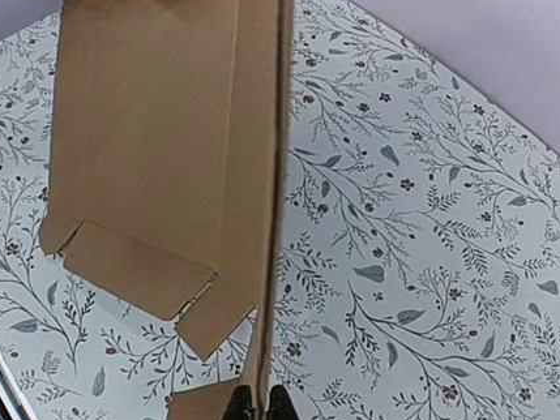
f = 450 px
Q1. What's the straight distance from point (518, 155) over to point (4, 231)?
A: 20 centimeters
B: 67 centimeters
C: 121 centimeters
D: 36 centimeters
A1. B

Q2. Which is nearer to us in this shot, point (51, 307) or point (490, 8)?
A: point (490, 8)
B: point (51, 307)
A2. B

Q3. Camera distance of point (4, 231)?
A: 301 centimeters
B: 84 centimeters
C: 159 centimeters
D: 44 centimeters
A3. D

